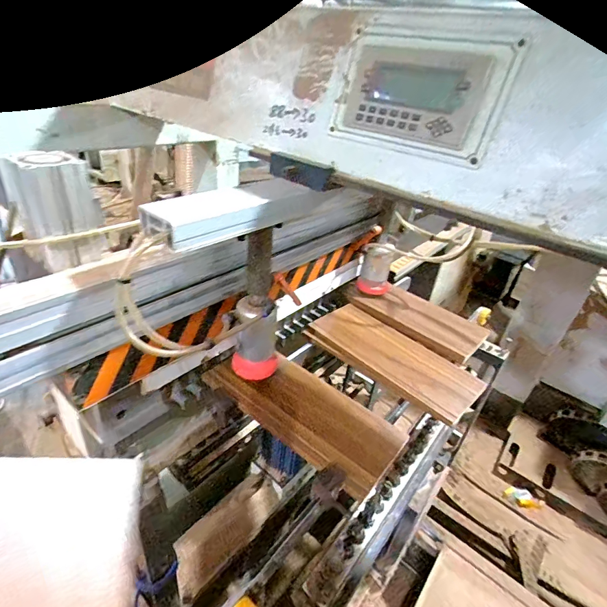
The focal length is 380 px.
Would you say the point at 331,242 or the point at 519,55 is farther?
the point at 331,242

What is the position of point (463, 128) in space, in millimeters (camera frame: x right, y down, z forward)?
(187, -205, 444)

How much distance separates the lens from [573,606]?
3.898 ft

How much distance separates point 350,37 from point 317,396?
547 millimetres

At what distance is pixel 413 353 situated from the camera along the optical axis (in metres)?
0.782

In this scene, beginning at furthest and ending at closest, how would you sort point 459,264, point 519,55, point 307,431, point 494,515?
1. point 459,264
2. point 494,515
3. point 307,431
4. point 519,55

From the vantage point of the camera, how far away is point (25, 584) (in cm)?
25.5

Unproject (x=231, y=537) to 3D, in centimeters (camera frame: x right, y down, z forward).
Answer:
(-17.9, 57.8, 93.6)

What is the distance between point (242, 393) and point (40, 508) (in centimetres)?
39.3

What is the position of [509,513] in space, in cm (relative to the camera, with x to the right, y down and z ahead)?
(84.0, 85.7, 155.1)

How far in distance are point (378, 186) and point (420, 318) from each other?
452mm

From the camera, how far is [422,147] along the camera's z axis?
1.585 ft

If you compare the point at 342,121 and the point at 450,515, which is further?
the point at 450,515

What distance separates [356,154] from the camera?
1.779 feet

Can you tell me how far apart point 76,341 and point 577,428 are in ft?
7.033

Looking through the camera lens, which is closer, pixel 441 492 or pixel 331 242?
pixel 331 242

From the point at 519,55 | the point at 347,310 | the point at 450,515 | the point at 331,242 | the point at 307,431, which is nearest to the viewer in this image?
the point at 519,55

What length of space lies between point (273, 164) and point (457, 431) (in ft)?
3.414

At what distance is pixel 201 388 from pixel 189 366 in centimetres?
7.8

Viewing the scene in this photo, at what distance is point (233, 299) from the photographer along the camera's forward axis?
63.7 cm

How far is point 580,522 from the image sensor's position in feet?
4.908

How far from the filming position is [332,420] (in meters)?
0.628

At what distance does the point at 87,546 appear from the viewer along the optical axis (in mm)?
279
